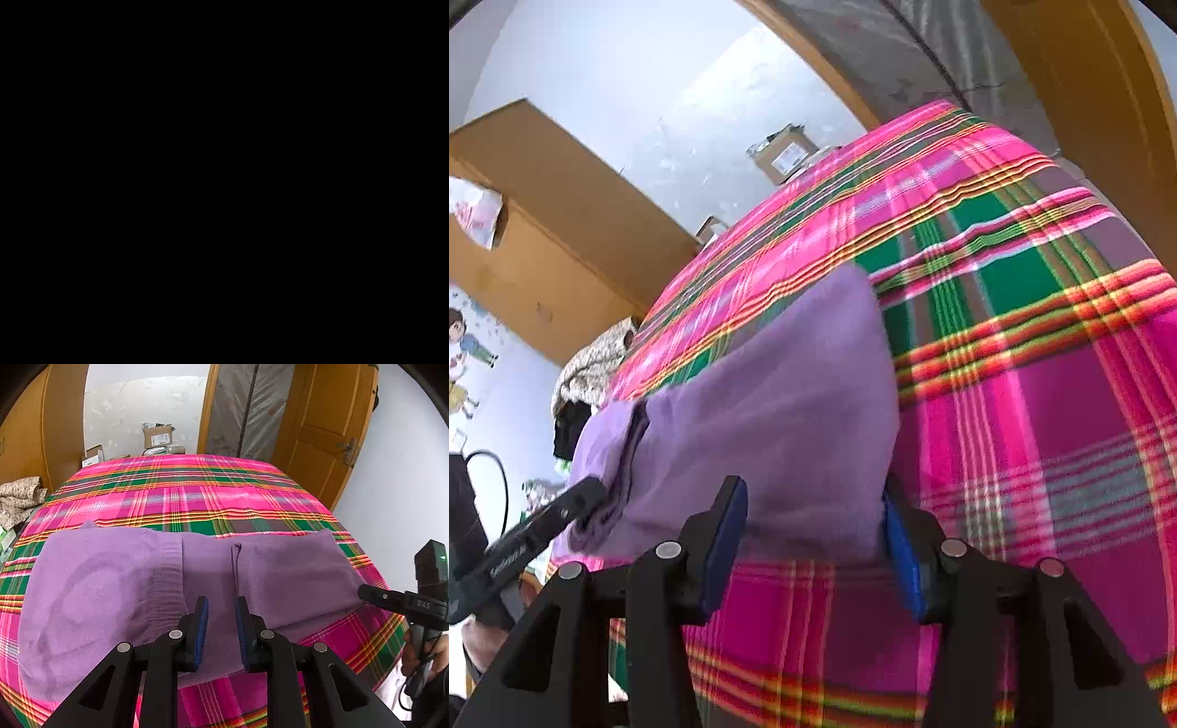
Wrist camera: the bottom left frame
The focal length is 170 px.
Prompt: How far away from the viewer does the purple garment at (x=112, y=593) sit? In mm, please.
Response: 125 millimeters

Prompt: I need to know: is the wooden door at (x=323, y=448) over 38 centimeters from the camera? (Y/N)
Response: Y

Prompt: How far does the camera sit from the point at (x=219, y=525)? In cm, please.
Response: 26.5 centimeters

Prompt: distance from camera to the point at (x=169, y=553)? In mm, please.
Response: 166 millimeters

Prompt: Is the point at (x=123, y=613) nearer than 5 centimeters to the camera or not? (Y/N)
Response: N

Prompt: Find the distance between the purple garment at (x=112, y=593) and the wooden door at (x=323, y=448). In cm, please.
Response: 134.6 centimeters

